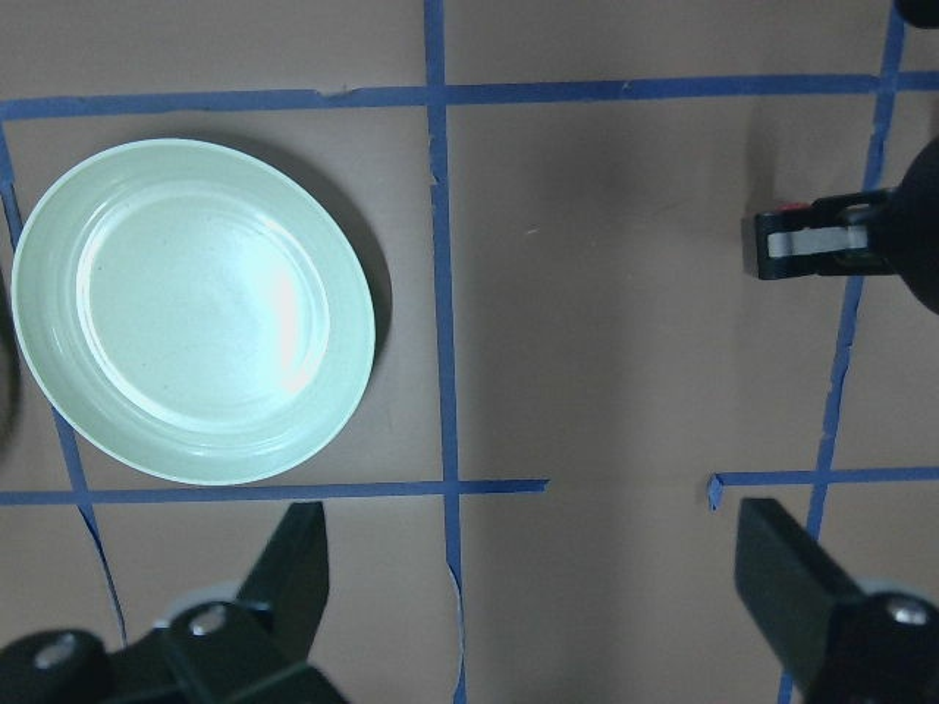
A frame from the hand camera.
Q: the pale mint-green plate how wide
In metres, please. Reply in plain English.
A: About 0.197 meters.
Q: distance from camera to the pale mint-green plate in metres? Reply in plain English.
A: Around 0.396 meters.
